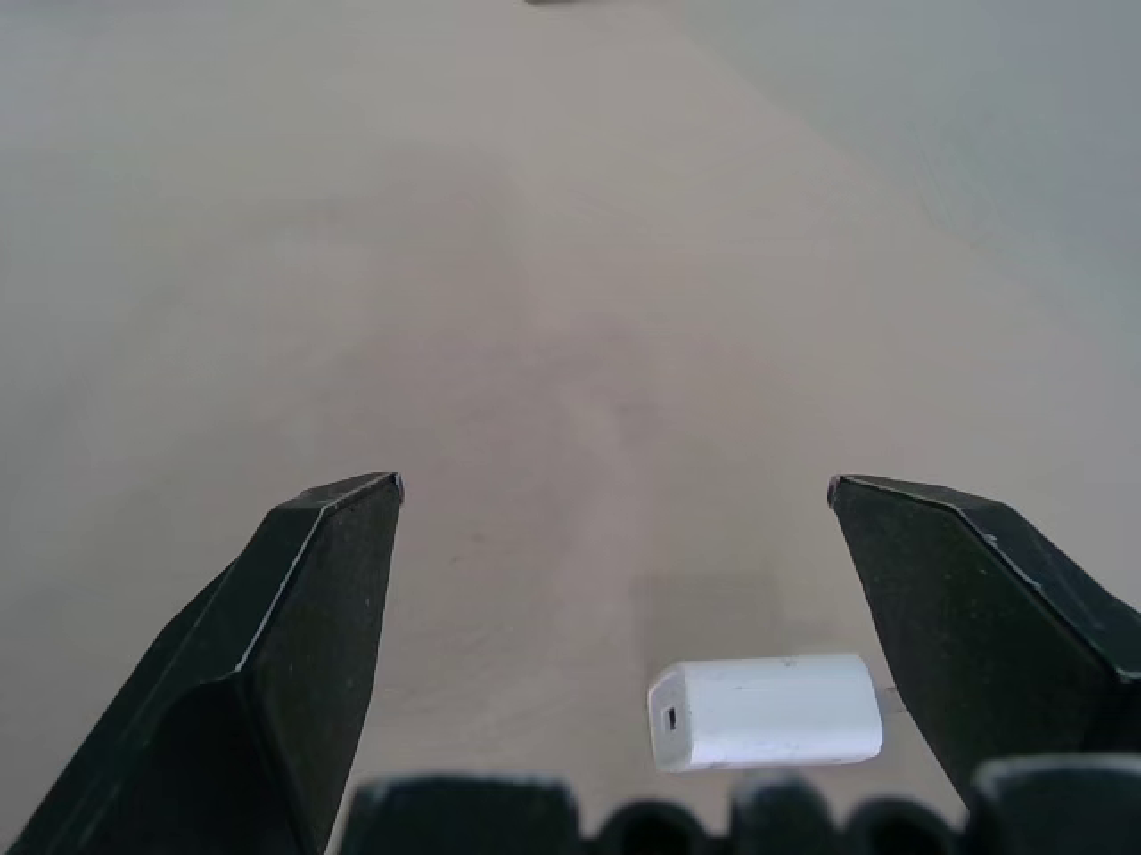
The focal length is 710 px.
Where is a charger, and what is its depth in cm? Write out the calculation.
Position in the image: (769, 709)
Edge pixels: (762, 657), (768, 766)
Apparent size = √((768 - 762)² + (766 - 657)²) = 109 px
Real size ≈ 2.2 cm
Depth = focal length × real size / apparent size = 710 × 2.2 / 109 = 14.3 cm
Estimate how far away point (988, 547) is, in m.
0.069
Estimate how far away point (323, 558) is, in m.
0.072
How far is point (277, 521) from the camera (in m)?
0.073
